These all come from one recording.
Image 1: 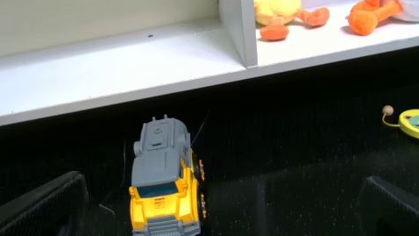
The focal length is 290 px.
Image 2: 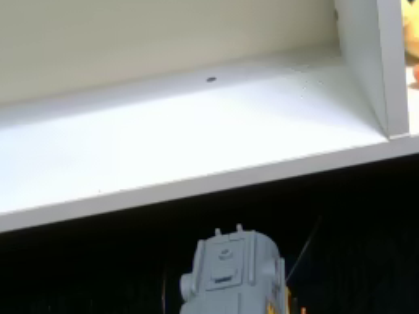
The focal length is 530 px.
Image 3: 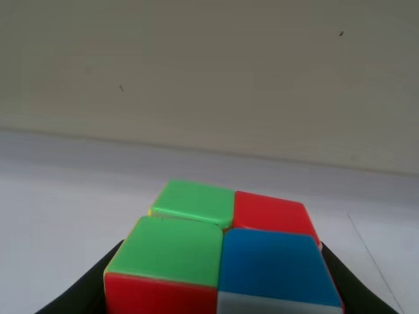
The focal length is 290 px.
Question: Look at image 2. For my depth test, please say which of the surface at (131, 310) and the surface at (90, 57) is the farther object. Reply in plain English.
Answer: Comparing how far the surface at (131, 310) and the surface at (90, 57) are from the camera, the farther is the surface at (90, 57).

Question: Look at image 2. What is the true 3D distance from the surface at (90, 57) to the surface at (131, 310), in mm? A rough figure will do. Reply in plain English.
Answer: Taking depth into account, the surface at (90, 57) and the surface at (131, 310) are 225 millimetres apart.

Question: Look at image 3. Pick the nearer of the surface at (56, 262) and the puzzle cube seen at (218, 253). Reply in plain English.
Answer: From the camera's viewpoint, the closer of the surface at (56, 262) and the puzzle cube seen at (218, 253) is the puzzle cube seen at (218, 253).

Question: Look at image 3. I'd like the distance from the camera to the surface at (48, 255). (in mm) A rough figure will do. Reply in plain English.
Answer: The scene depth at the surface at (48, 255) is 136 millimetres.

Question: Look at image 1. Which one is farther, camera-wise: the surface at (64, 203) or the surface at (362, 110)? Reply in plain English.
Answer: When the surface at (64, 203) and the surface at (362, 110) are compared by camera distance, the farther is the surface at (362, 110).

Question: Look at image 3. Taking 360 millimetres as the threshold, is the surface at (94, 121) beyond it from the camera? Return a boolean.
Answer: false

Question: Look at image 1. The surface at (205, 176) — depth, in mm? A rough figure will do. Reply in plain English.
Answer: Looking through the camera, the surface at (205, 176) is about 315 millimetres away.

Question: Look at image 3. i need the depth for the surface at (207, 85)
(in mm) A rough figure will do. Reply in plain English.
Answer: From the lens, the surface at (207, 85) is about 222 millimetres away.

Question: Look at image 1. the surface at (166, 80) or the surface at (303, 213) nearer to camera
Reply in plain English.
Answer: Comparing the surface at (166, 80) and the surface at (303, 213), the smaller distance from the camera belongs to the surface at (303, 213).

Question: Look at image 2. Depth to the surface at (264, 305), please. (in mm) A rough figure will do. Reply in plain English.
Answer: Along the camera's viewing axis, the surface at (264, 305) is 235 millimetres out.

